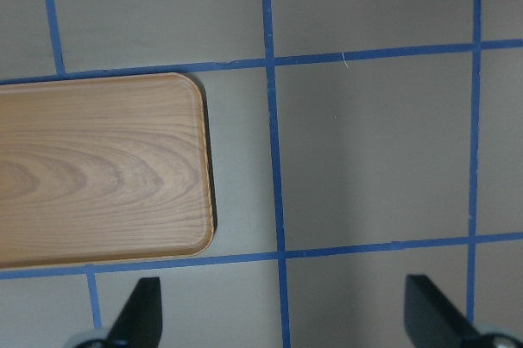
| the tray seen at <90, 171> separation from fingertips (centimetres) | 38.2 |
